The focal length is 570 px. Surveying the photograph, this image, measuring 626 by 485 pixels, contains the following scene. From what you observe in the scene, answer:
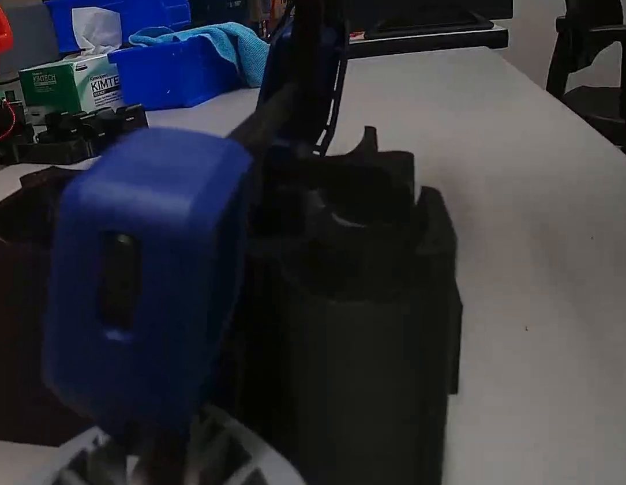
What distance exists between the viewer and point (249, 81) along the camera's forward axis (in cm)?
73.7

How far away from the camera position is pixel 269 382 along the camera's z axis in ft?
0.387

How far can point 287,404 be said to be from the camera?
0.119 metres

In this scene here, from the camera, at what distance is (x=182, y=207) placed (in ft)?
0.252

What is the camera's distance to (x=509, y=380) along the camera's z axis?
0.162 meters

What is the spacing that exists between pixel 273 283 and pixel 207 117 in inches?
19.50

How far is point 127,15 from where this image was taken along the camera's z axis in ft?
2.419

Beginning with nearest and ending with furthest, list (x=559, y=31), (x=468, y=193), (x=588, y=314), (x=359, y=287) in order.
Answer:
(x=359, y=287)
(x=588, y=314)
(x=468, y=193)
(x=559, y=31)

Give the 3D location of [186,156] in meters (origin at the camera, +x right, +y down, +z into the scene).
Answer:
(-0.019, -0.014, 0.089)

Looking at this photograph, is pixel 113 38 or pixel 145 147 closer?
pixel 145 147

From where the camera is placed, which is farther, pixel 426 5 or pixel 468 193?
pixel 426 5

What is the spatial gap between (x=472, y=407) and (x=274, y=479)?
0.263 ft

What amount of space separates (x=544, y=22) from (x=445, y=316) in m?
2.683

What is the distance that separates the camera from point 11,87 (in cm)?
68.8

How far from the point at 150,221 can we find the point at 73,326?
20 mm

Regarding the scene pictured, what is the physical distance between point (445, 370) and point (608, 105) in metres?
1.649

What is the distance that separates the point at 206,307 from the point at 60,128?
18.93 inches

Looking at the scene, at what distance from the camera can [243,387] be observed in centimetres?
11.9

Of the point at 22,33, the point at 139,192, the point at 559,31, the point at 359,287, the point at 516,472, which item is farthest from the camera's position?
the point at 559,31

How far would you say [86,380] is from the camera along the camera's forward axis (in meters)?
0.080

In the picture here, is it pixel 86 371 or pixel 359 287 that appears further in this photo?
pixel 359 287

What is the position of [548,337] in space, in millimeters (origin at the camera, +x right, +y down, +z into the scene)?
(72, 28, 181)

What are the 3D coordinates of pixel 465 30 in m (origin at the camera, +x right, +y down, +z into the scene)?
(0.284, -0.383, 1.078)
